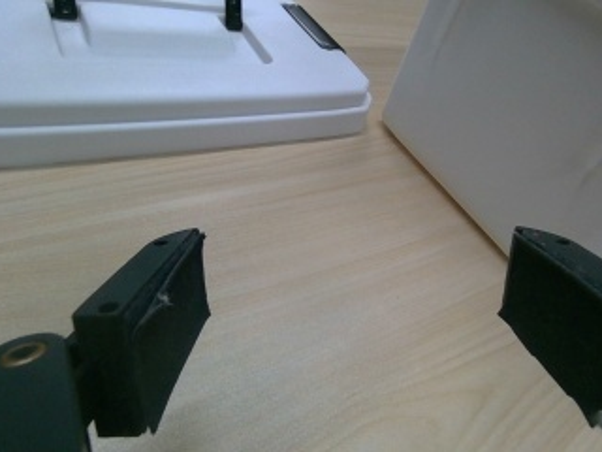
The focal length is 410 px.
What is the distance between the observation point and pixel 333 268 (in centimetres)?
20.7

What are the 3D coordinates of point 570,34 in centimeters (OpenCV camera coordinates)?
(12.4, -8.8, 18.2)

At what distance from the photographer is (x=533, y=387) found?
0.623ft

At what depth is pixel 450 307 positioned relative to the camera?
8.24 inches

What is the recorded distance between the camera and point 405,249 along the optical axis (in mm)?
228

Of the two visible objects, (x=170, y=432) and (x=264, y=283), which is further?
(x=264, y=283)

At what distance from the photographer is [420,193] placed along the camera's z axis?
0.266 m

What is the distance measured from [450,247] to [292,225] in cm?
9.6

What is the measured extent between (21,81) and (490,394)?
260mm

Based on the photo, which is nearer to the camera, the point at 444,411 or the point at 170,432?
the point at 170,432

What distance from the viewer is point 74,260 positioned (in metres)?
0.174

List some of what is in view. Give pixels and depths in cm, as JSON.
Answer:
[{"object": "table", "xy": [294, 283], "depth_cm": 19.5}]

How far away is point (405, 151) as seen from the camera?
0.293 metres

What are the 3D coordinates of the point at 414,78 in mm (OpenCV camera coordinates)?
(74, -96, 263)

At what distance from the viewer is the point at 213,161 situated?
235 mm

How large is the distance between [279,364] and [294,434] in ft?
0.088

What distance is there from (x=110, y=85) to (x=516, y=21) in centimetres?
20.7
